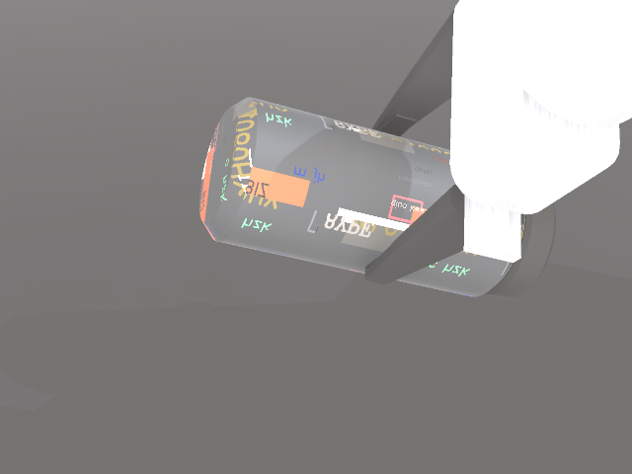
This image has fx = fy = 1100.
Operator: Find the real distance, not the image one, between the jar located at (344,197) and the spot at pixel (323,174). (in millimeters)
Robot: 13 millimeters.
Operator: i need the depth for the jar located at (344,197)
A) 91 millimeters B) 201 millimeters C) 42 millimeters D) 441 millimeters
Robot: D)
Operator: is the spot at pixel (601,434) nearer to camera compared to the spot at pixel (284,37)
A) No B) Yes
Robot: B)
